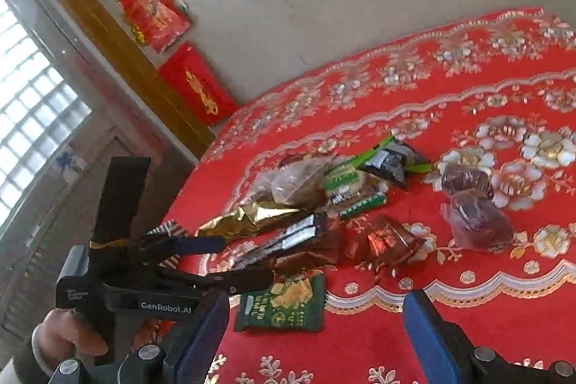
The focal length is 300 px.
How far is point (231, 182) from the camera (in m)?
0.496
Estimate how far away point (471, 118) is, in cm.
29.3
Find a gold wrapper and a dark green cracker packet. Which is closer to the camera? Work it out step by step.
Gold wrapper: at (255, 217), depth: about 34.7 cm
Dark green cracker packet: at (293, 305), depth: about 25.6 cm
Compare the depths: 25.6 < 34.7
Closer to the camera: dark green cracker packet
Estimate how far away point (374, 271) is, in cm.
24.7
